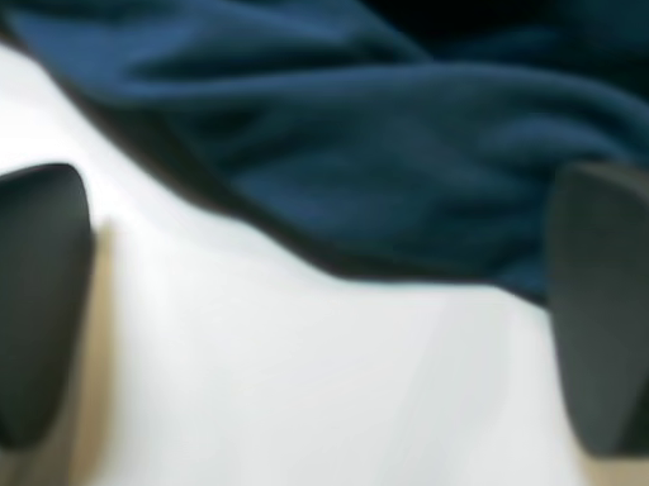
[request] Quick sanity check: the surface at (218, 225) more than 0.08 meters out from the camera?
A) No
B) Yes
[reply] B
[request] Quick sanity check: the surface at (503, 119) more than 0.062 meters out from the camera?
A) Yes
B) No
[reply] A
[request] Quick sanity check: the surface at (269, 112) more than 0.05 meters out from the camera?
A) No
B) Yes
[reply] B
